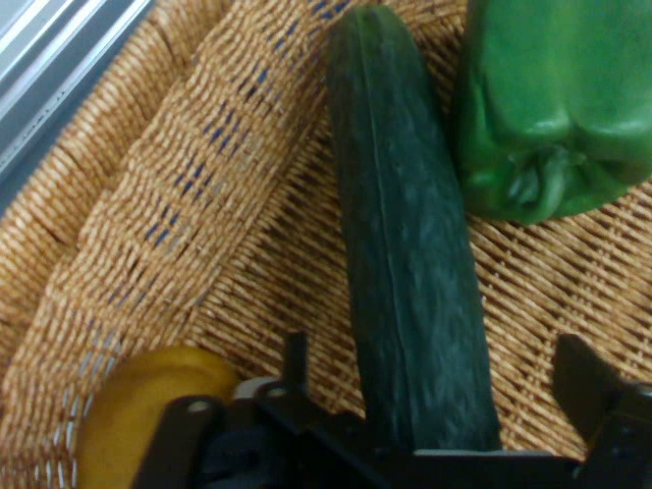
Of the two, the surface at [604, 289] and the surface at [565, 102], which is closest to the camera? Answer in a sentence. Of the surface at [565, 102] and the surface at [604, 289], the one nearer the lens is the surface at [565, 102].
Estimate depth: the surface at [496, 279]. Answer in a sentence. By my estimate, the surface at [496, 279] is 8.9 inches from the camera.
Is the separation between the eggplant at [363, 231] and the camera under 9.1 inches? No eggplant in view, so I can't say.
